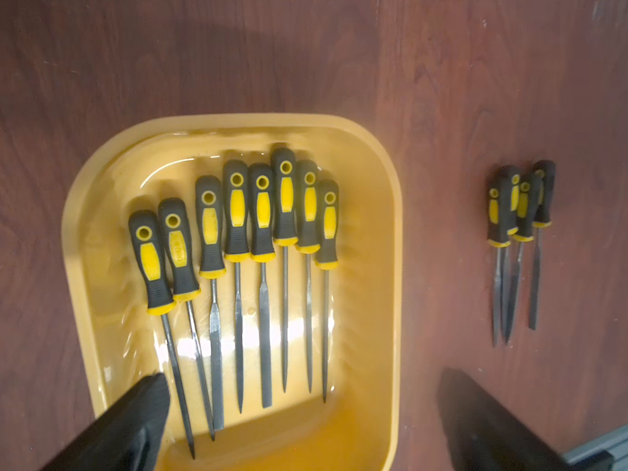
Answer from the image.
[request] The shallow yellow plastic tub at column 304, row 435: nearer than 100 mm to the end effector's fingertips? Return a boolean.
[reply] false
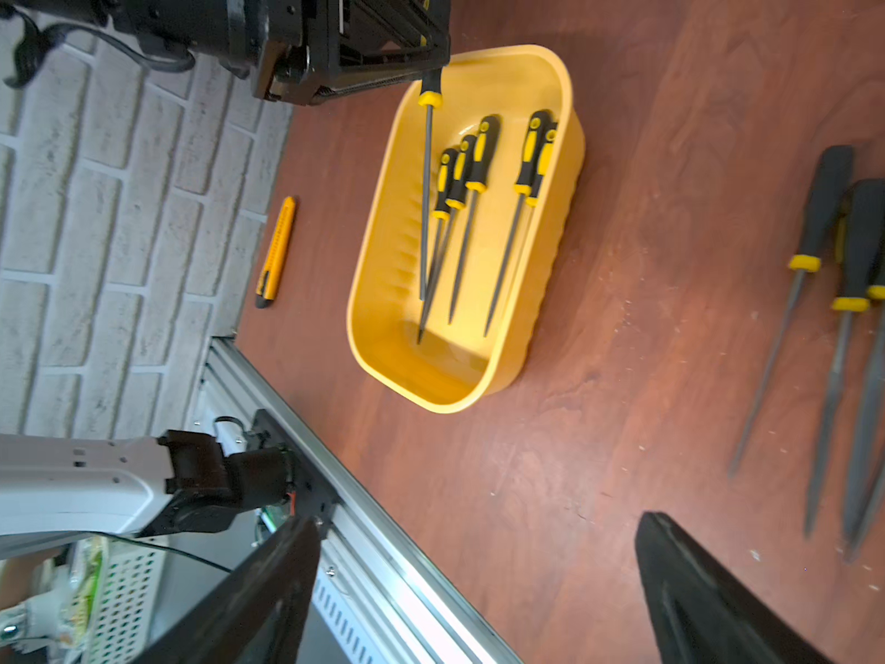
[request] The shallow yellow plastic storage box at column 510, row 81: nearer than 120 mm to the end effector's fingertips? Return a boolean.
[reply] false
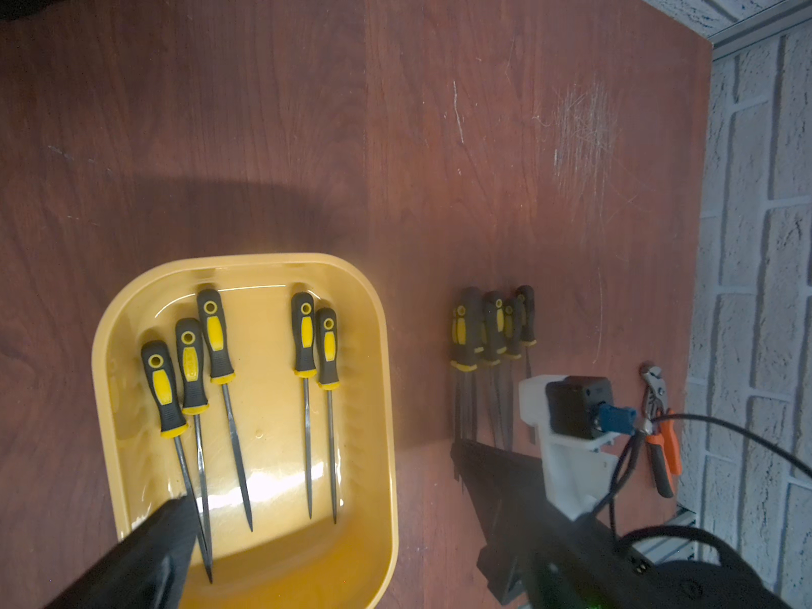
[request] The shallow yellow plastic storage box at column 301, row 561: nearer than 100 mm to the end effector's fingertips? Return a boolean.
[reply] false
